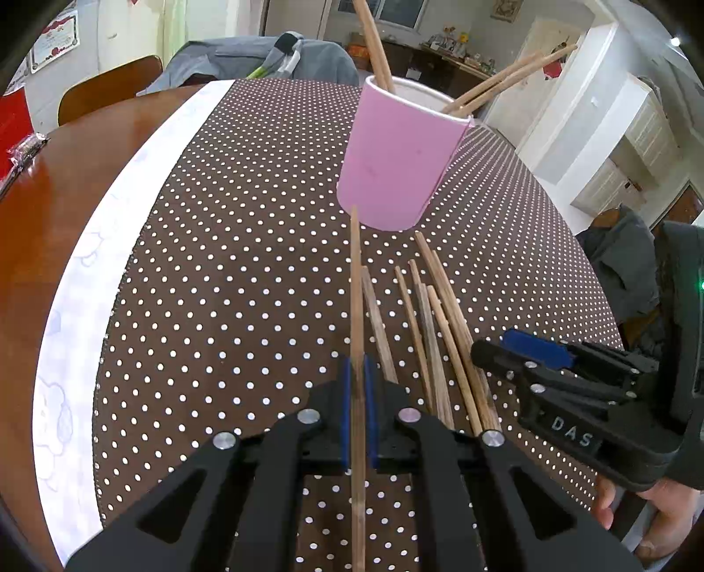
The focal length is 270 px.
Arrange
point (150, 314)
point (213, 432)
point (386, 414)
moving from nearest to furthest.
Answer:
1. point (386, 414)
2. point (213, 432)
3. point (150, 314)

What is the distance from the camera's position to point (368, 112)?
5.71 inches

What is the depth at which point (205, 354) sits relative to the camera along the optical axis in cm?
13.4

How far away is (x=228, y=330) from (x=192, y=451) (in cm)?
7.4

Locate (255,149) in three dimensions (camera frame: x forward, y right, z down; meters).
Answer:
(0.239, -0.102, -0.151)

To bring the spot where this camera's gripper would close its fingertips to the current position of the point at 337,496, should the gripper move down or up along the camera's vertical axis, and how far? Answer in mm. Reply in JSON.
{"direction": "down", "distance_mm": 71}

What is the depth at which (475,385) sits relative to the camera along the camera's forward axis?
16.0cm

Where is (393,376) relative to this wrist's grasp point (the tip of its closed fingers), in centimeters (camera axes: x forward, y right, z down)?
(2.2, 2.3, 1.3)

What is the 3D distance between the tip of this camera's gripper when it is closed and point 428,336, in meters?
0.060

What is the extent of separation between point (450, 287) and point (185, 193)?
233 millimetres

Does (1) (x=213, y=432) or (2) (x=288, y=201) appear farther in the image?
(2) (x=288, y=201)

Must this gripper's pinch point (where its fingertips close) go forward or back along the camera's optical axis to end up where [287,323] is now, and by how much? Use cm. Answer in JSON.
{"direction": "forward", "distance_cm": 2.6}

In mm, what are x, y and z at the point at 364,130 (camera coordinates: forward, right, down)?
(156, 6, -109)

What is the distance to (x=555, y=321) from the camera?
0.217m

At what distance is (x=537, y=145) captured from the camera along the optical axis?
2.078 m

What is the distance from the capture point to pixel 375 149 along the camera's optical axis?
0.156 m

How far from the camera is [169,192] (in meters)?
0.185

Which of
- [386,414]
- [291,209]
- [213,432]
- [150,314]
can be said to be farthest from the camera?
[291,209]

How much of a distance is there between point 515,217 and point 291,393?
0.323 metres

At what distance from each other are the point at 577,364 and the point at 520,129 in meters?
3.610

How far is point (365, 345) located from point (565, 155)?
335.5cm

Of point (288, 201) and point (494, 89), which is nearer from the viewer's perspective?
point (494, 89)

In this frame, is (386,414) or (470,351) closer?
(386,414)

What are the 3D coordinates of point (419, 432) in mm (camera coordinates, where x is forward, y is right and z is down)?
(70, 19, 40)

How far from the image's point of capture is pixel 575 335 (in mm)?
216

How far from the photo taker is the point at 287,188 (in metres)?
0.215

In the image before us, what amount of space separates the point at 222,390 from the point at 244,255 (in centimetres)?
9.0
